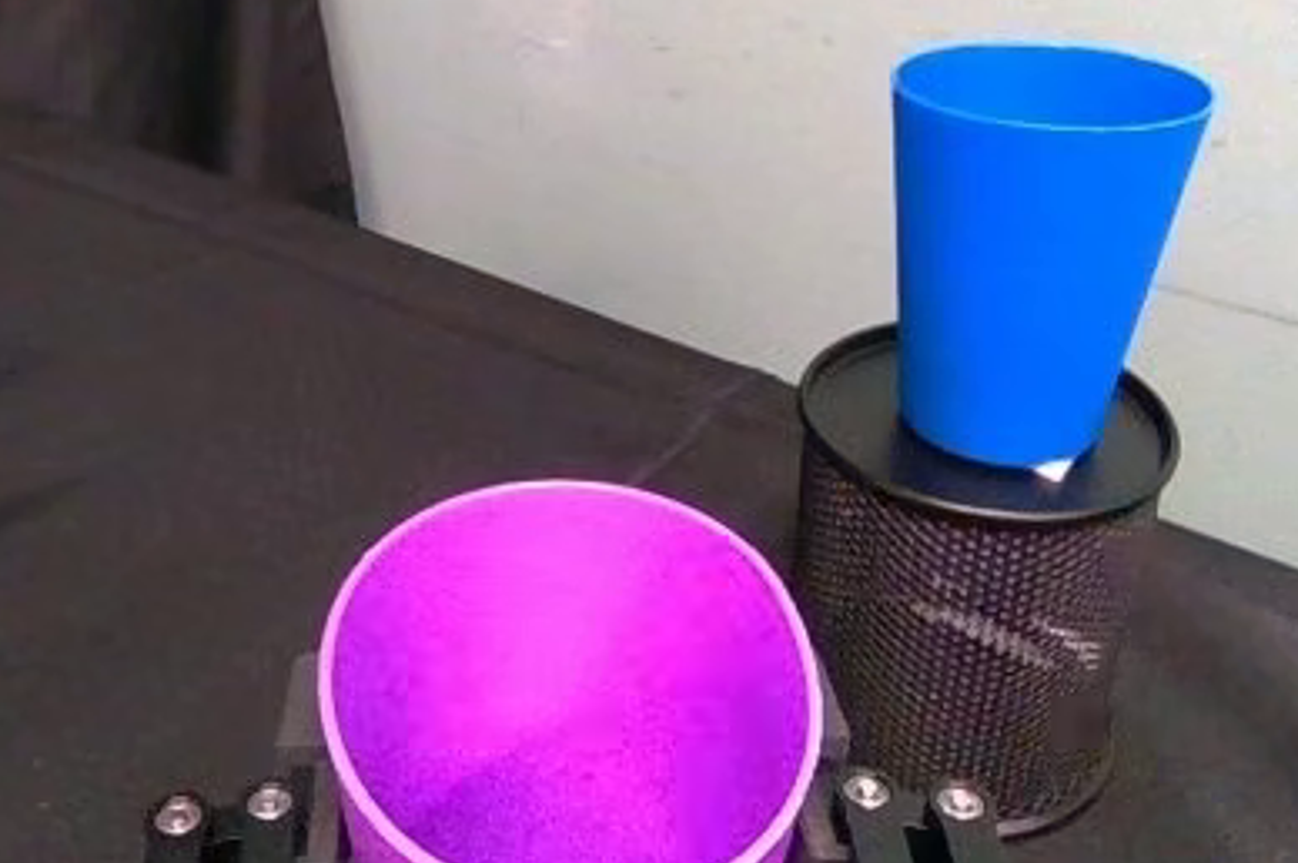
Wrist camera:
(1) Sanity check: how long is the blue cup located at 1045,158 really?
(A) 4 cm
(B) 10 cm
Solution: B
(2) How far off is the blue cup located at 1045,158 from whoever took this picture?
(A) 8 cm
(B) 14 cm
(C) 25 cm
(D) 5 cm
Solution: C
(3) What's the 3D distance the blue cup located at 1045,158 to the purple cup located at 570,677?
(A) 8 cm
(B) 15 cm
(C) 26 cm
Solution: B
